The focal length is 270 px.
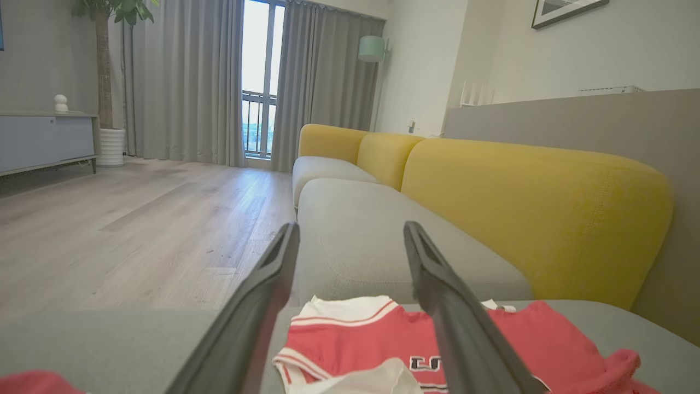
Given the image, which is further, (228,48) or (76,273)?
(228,48)

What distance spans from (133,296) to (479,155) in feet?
4.398

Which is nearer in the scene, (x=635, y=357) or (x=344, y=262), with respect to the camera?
(x=635, y=357)

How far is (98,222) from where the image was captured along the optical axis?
4.374ft

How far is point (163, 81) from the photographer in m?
2.967

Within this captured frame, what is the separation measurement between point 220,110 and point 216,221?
2.160 meters

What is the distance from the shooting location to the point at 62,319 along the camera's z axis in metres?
0.314

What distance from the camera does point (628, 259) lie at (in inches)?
25.32

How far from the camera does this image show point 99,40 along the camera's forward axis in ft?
7.193

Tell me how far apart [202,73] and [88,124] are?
55.63 inches

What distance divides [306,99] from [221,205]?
2.012m

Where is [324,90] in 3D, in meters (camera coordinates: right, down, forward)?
(-0.323, -1.493, 3.340)

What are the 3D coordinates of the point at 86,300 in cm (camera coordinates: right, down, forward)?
(-85.4, 29.4, 82.4)

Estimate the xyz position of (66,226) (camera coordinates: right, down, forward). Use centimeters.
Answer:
(-139.4, 8.2, 124.8)

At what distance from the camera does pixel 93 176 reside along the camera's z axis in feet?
6.862

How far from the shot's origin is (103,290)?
877mm

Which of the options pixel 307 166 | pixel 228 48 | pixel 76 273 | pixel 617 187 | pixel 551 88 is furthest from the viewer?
pixel 228 48

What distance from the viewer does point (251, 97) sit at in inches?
131.25

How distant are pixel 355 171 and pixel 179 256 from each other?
124.5 cm

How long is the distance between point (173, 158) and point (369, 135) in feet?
8.043

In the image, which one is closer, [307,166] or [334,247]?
[334,247]

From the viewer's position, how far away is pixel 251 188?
244.8cm

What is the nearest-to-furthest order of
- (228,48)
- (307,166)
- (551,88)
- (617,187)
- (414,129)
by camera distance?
(617,187) → (551,88) → (307,166) → (414,129) → (228,48)
